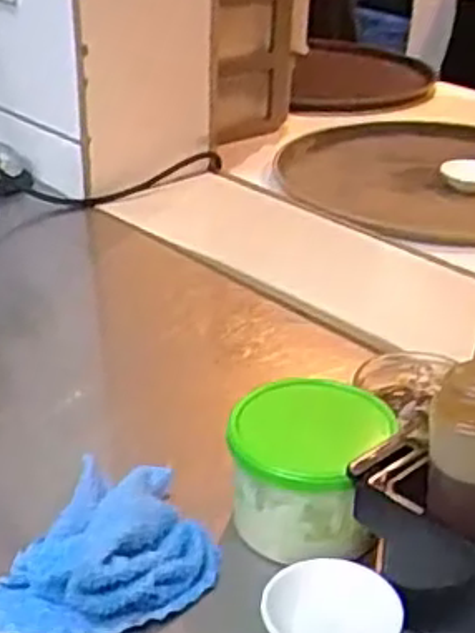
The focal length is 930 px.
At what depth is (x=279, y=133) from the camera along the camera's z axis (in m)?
1.31

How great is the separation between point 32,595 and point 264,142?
2.908 ft

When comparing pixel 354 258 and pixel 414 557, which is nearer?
pixel 414 557

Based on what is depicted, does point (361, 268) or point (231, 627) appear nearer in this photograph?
point (231, 627)

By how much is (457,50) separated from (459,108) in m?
1.15

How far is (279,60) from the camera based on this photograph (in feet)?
4.21

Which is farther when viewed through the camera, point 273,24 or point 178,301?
point 273,24

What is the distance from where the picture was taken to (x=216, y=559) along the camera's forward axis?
0.54 m

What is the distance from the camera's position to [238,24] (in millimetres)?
1235

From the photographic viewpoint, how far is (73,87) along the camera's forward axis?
0.97 m

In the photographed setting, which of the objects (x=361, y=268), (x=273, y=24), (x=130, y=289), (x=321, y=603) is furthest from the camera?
(x=273, y=24)

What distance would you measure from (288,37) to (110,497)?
870mm

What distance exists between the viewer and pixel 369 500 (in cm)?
50.5

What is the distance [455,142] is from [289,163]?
8.82 inches

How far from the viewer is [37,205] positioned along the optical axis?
1.05 meters

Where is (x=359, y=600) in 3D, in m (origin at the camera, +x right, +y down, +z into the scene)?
(0.066, 0.152, 0.492)

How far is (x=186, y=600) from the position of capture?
0.52m

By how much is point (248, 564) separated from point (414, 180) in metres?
0.73

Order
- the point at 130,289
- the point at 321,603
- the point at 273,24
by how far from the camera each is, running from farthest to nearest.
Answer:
1. the point at 273,24
2. the point at 130,289
3. the point at 321,603

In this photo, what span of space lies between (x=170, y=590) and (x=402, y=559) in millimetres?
133

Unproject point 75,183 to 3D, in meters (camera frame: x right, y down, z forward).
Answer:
(-0.182, -0.147, 1.063)

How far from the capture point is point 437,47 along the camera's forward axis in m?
2.58

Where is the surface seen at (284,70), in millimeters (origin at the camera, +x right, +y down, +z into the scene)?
(62, -323, 1285)
